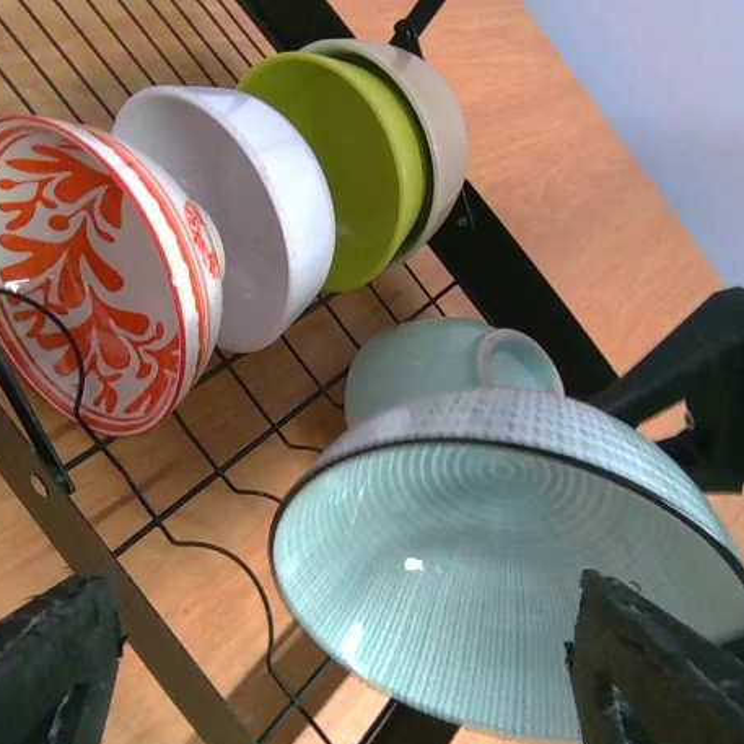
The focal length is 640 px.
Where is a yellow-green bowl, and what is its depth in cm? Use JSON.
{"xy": [358, 122], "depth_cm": 27.6}
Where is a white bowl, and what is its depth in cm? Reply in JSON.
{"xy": [231, 150], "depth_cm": 22.7}
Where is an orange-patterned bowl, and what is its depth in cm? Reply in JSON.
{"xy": [75, 223], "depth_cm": 26.0}
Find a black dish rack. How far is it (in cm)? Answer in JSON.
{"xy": [98, 48], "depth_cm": 35.8}
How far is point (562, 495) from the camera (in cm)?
16.5
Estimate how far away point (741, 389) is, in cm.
17.3
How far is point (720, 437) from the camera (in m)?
0.179
